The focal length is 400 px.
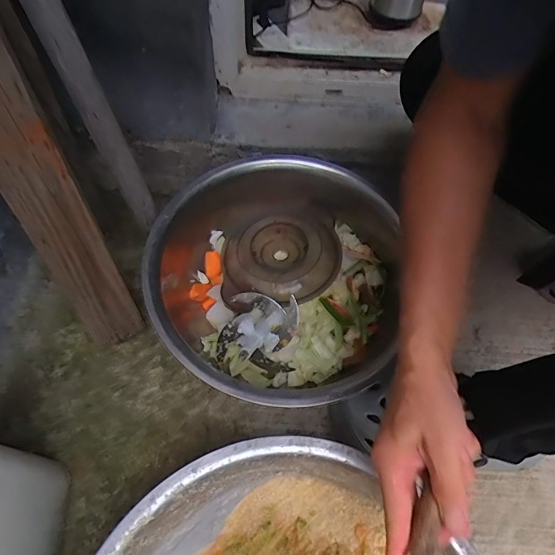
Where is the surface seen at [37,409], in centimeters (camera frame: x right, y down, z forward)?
(-30.4, 16.7, 50.2)

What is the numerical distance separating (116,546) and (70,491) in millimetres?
140

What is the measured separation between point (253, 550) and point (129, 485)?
0.528 ft

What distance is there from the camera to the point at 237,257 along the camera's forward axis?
55.7 cm

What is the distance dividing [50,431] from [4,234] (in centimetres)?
27.5

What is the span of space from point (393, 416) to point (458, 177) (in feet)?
0.672

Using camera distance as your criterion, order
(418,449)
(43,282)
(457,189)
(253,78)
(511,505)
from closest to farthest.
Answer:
(418,449), (457,189), (511,505), (43,282), (253,78)

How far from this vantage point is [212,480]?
396mm

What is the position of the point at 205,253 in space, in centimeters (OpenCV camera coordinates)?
(-11.0, -3.6, 60.6)

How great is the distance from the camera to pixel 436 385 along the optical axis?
1.013 feet

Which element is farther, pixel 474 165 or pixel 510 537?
pixel 510 537

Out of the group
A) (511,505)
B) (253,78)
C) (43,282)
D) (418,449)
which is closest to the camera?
(418,449)

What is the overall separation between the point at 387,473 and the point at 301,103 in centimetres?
58.1

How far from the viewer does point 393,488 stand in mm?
299

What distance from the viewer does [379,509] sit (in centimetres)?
41.7

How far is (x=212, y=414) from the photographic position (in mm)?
511

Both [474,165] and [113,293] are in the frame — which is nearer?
[474,165]

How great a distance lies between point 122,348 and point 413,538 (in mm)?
414

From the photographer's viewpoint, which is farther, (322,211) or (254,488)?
(322,211)

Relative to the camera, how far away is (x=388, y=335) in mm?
493

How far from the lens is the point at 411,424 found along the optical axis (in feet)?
0.988

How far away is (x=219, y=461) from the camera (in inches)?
15.47

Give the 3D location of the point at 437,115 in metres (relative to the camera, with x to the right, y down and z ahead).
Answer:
(0.140, -0.142, 0.346)
